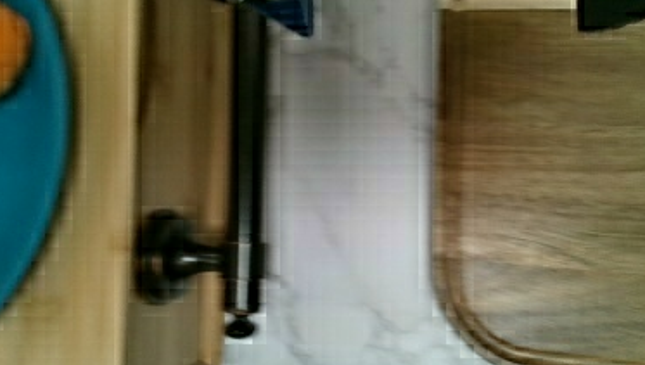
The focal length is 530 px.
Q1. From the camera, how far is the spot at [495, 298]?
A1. 319 millimeters

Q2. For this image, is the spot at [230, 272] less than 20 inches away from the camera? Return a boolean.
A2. True

